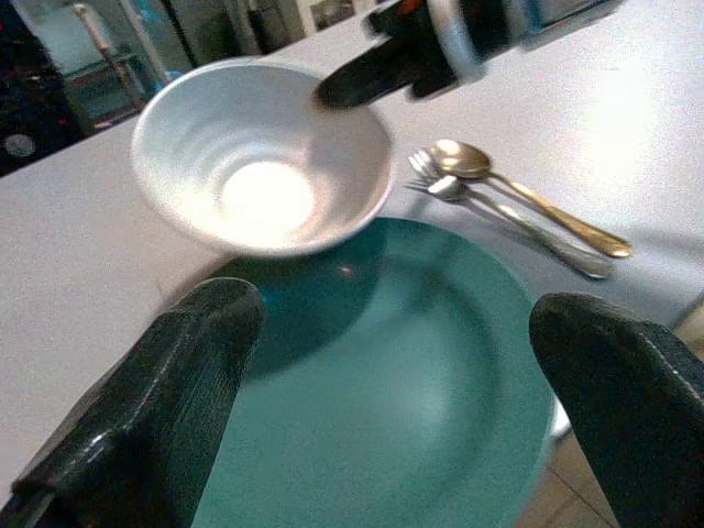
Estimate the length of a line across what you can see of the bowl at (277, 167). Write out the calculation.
Real size ≈ 14.9 cm
Edge pixels: (148, 105), (375, 214)
Size in the image = sqrt((375 - 148)^2 + (214 - 105)^2) = 252 px
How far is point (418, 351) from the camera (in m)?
0.245
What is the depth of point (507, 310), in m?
0.234
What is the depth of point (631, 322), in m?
0.074
